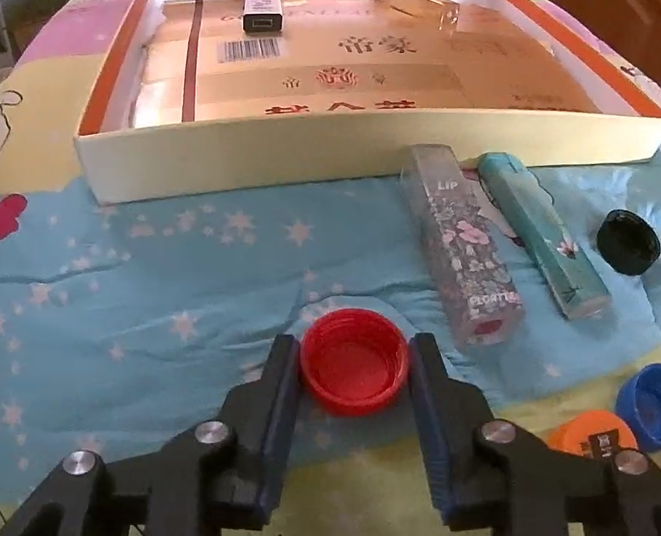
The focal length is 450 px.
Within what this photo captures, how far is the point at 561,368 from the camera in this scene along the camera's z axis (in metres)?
0.134

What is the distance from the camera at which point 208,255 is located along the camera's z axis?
15.1 centimetres

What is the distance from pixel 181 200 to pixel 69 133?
0.269 ft

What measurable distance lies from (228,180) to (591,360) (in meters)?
0.150

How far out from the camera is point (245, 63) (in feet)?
0.739

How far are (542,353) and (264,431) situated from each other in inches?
3.94

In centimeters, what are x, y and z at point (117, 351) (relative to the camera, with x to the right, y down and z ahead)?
(-6.6, 2.7, 12.5)

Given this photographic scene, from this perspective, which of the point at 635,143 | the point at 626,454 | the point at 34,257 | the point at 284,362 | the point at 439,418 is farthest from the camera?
the point at 635,143

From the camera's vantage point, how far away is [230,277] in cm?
14.7

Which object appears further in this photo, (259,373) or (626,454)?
(259,373)

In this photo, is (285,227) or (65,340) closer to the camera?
(65,340)

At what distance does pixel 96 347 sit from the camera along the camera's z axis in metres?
0.124

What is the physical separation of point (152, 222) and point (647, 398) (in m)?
0.190

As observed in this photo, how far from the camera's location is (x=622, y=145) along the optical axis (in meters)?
0.198

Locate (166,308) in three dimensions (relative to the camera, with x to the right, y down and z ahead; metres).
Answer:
(-0.052, 0.014, 0.136)

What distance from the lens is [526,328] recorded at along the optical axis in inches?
5.64

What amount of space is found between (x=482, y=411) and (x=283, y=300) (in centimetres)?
7.6

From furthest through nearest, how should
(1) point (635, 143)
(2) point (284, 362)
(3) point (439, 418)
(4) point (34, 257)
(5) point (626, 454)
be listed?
(1) point (635, 143), (4) point (34, 257), (2) point (284, 362), (3) point (439, 418), (5) point (626, 454)

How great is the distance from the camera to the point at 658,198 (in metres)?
0.195

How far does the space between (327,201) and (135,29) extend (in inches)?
6.75

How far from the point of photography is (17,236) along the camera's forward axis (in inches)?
5.68

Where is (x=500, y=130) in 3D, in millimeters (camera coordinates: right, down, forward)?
(73, -58, 175)

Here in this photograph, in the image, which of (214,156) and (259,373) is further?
(214,156)
